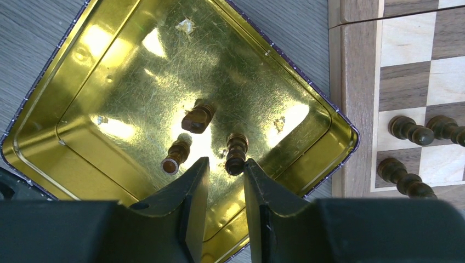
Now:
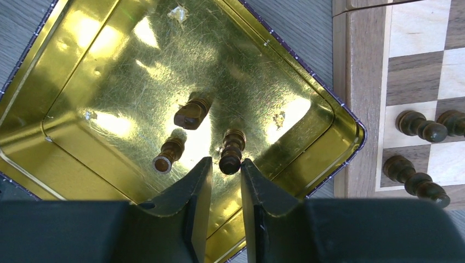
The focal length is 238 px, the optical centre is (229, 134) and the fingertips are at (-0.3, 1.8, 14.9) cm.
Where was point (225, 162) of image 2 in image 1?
[231, 163]
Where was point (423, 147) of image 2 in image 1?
[414, 150]
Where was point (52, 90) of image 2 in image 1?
[67, 97]
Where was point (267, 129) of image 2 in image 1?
[268, 133]
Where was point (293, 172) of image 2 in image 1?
[292, 173]
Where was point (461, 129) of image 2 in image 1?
[448, 133]
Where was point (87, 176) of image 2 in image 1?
[97, 177]
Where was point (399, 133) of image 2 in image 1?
[391, 137]
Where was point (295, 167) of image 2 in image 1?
[295, 169]
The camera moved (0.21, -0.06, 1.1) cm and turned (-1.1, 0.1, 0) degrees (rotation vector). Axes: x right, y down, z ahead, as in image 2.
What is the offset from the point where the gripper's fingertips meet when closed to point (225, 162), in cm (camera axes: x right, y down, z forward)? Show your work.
Match in image 1: (231, 163)
Lens distortion: small
Corrected for the turn = (231, 163) rotated by (1.1, -0.1, 0) degrees = (231, 158)
Disparity in x = 231 − 225 = 6 px, too small to triangulate
Depth by eye ≈ 14.0 cm
Right of the camera = (x − centre x) × depth / focal length = (225 − 229) × 14.0 / 238 = -0.2 cm
Down from the camera = (y − centre y) × depth / focal length = (162 − 134) × 14.0 / 238 = 1.6 cm
Offset = (right, down, depth) − fingertips = (-0.2, 1.6, 14.0) − (-0.3, 1.8, 14.9) = (0.1, -0.2, -0.9) cm
Between the fingers? yes
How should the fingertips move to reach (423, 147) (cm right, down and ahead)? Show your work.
Match in image 1: (414, 150)
Lens distortion: small
Corrected for the turn = (414, 150) rotated by (1.1, -0.1, 0) degrees = (413, 145)
Disparity in x = 413 − 423 = -10 px
Pixels from centre = 413 − 229 = 184 px
Depth = (focal length × move right − pixels from centre × move ahead) / disparity = (238 × 0.21 − 184 × 1.1) / (-10) = (49.98 − 202.4) / (-10) = -152.42 / (-10) = 15.2 cm
Right of the camera = (x − centre x) × depth / focal length = (423 − 229) × 15.2 / 238 = 12.4 cm
Down from the camera = (y − centre y) × depth / focal length = (147 − 134) × 15.2 / 238 = 0.8 cm
Offset = (right, down, depth) − fingertips = (12.4, 0.8, 15.2) − (-0.3, 1.8, 14.9) = (12.7, -1.0, 0.3) cm
Between the fingers? no
